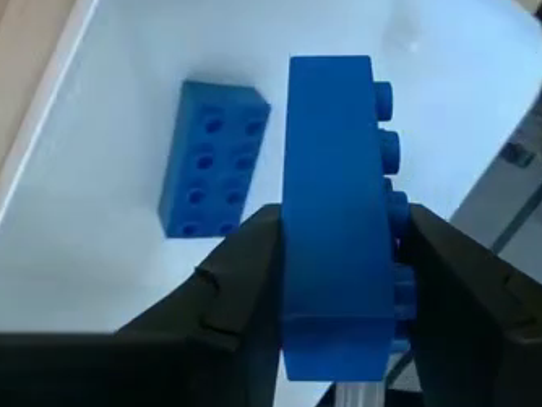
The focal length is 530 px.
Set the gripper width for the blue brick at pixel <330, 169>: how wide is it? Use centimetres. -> 2.3 centimetres.
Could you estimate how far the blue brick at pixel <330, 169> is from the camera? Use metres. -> 0.100 metres.
